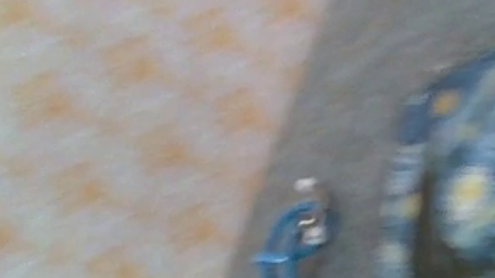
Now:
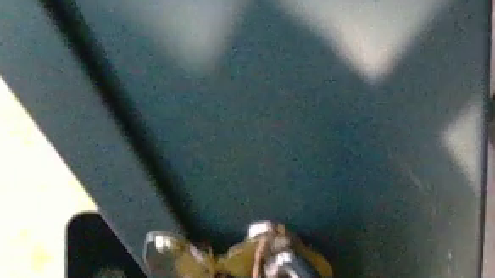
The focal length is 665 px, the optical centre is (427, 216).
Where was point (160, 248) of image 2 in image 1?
moved
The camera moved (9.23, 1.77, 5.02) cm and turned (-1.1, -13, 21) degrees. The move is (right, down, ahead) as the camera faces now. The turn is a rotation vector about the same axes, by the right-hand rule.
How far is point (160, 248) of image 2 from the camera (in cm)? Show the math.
Match in image 1: it moved, so can't triangulate
Depth ≈ 13.0 cm
